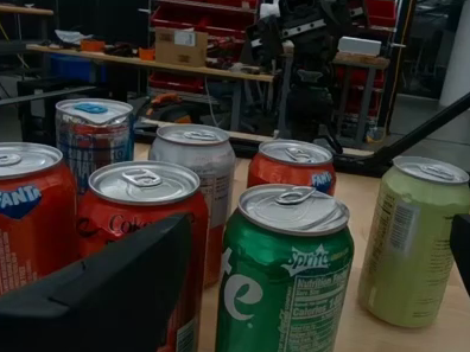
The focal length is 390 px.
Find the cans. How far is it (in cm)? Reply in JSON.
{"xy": [321, 247], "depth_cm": 17.6}
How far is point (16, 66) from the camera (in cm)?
332.0
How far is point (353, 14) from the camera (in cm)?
56.4
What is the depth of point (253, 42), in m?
0.582
